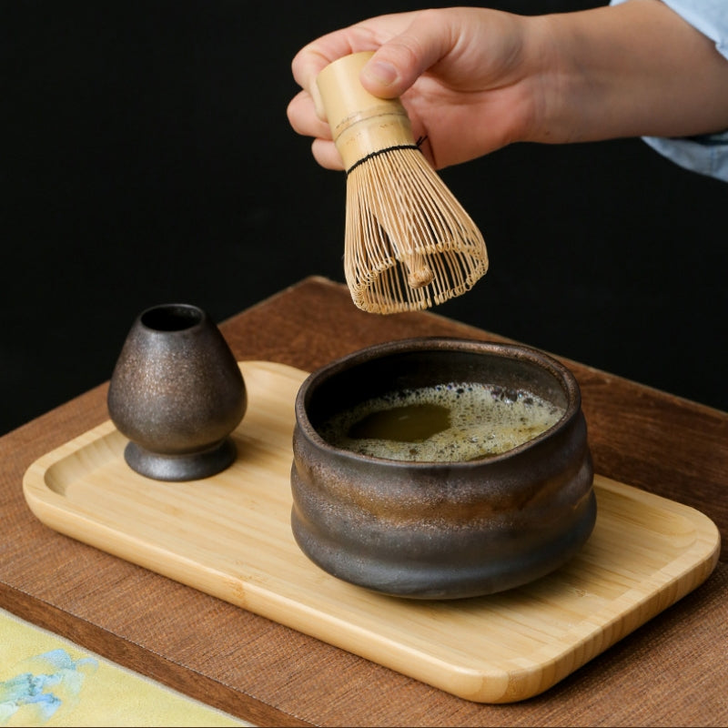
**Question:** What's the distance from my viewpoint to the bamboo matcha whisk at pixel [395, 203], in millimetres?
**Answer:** The camera is 750 millimetres from the bamboo matcha whisk at pixel [395, 203].

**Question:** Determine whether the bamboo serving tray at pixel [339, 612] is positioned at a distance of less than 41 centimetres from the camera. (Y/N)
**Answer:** N.

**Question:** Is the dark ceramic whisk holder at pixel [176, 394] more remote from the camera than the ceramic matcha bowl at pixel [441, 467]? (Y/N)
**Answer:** Y.

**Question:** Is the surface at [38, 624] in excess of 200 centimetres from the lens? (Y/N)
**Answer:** N.

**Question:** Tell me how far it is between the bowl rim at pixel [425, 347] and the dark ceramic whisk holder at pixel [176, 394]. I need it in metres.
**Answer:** Straight line: 0.109 metres.

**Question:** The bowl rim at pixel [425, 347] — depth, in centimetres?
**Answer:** Somewhere near 80.0 centimetres.

